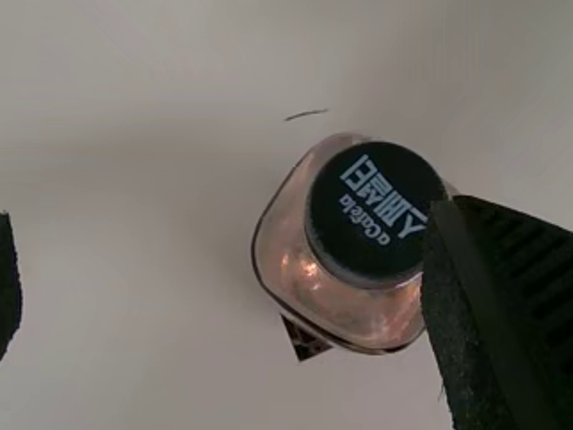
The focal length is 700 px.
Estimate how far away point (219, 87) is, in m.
0.379
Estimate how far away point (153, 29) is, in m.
0.390
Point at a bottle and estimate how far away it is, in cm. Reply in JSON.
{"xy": [340, 233], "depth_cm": 19.0}
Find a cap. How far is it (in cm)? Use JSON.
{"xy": [371, 194], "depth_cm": 19.3}
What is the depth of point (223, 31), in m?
0.389
